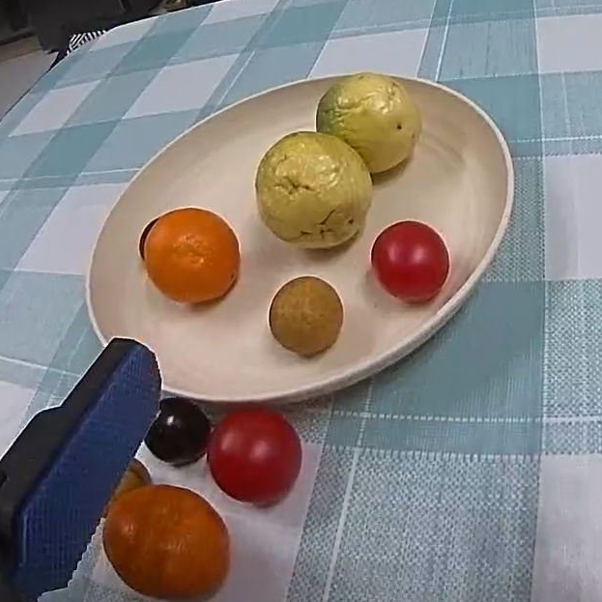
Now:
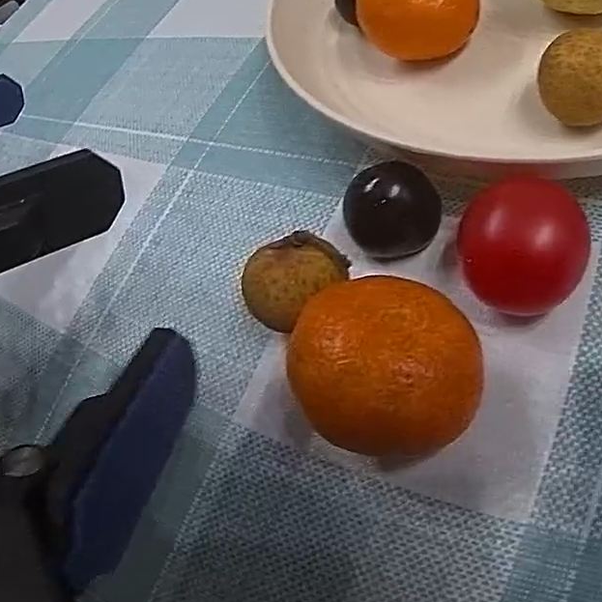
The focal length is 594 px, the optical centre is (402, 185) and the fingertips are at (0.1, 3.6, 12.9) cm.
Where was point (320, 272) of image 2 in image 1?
[124, 481]
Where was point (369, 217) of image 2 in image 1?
[157, 439]
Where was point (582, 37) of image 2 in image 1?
[294, 288]
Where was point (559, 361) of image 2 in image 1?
[292, 533]
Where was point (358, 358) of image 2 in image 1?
[137, 541]
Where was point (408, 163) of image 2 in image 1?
[179, 399]
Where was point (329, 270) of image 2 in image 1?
[130, 479]
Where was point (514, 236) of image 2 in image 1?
[239, 453]
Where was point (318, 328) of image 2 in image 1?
[117, 520]
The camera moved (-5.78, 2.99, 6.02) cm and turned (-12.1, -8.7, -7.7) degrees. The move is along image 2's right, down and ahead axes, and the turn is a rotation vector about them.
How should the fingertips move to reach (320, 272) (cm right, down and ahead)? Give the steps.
Match in image 1: (124, 481)
Lens distortion: too large to triangulate
Depth ≈ 13.7 cm
Right of the camera = (x − centre x) × depth ÷ focal length = (320 − 402) × 13.7 ÷ 594 = -1.9 cm
Down from the camera = (y − centre y) × depth ÷ focal length = (272 − 185) × 13.7 ÷ 594 = 2.0 cm
Offset = (right, down, depth) − fingertips = (-1.9, 2.0, 13.7) − (0.1, 3.6, 12.9) = (-2.0, -1.6, 0.8) cm
Would the fingertips close on that exact spot? maybe
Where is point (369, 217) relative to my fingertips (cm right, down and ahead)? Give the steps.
Match in image 1: (157, 439)
Lens distortion: too large to triangulate
Depth ≈ 14.8 cm
Right of the camera = (x − centre x) × depth ÷ focal length = (369 − 402) × 14.8 ÷ 594 = -0.8 cm
Down from the camera = (y − centre y) × depth ÷ focal length = (217 − 185) × 14.8 ÷ 594 = 0.8 cm
Offset = (right, down, depth) − fingertips = (-0.8, 0.8, 14.8) − (0.1, 3.6, 12.9) = (-0.9, -2.8, 1.9) cm
Would the fingertips close on that exact spot? no
